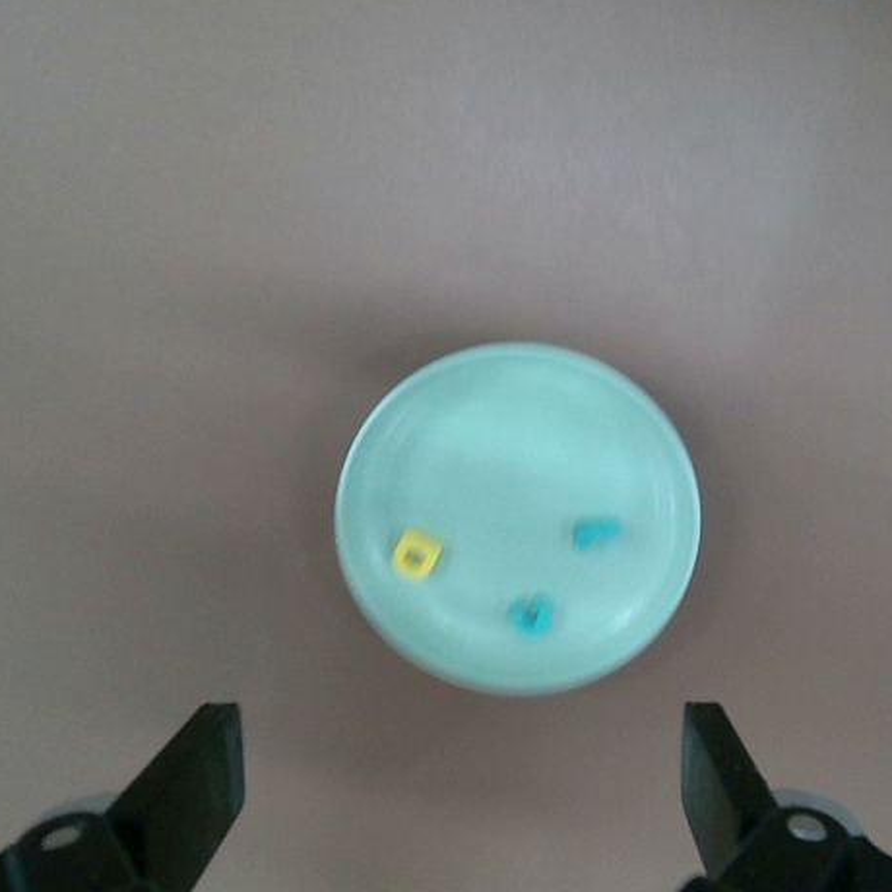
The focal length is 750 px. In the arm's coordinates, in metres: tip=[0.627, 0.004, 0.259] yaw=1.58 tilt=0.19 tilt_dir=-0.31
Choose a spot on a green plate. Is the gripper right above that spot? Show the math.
Green plate: pixel (516, 456)
Spot straight below the gripper: (521, 422)
Gap right in the image ≈ -0.003 m
Gap up in the image ≈ -0.020 m
Image right, in the arm's axes = (cos(yaw), sin(yaw)) = (cos(1.58), sin(1.58)) = (-0.009, 1.000)
Image up, in the arm's axes = (-sin(yaw), cos(yaw)) = (-1.000, -0.009)
Move = gap right · image right + gap up · image up = -0.003 · (-0.009, 1.000) + (-0.020) · (-1.000, -0.009) = (0.020, -0.003) m
New position = tip + move = (0.627, 0.004) + (0.020, -0.003) = (0.647, 0.001) m
Distance to move = √(0.020² + (-0.003)²) = 0.02022 m
Lined up (within 0.02 m)? 0.02022 ≥ 0.02, so no
